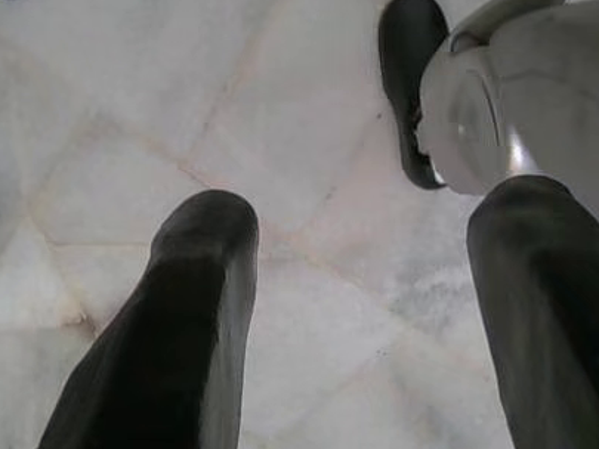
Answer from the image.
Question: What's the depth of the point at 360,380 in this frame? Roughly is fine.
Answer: 67 cm.

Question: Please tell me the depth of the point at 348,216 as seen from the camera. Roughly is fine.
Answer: 61 cm.

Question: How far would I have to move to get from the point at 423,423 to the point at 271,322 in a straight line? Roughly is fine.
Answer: 21 cm.

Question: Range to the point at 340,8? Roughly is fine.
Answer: 54 cm.

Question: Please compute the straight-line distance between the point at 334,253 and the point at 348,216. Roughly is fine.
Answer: 4 cm.

